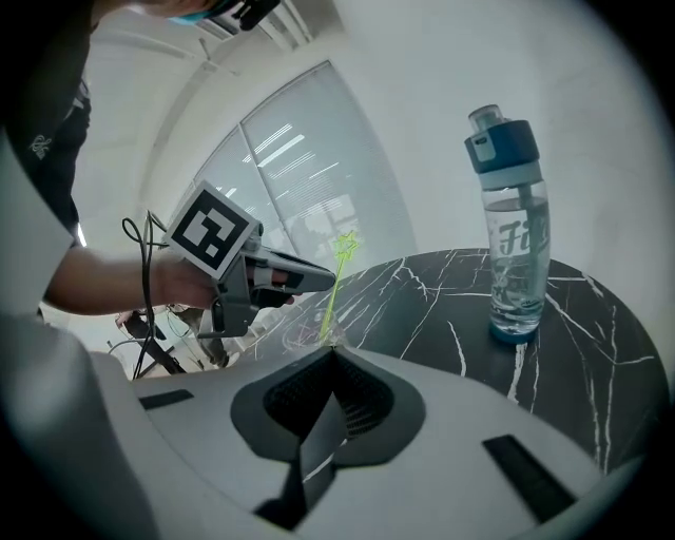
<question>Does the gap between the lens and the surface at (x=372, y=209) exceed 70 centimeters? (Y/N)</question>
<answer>Y</answer>
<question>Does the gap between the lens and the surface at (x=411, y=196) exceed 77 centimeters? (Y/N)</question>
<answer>Y</answer>
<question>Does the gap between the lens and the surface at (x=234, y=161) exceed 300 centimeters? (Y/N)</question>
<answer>N</answer>
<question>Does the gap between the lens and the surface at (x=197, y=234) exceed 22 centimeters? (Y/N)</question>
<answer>N</answer>
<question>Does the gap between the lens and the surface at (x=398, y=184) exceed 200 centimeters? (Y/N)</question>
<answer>N</answer>
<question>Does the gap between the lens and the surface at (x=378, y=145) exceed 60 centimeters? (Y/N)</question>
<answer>Y</answer>
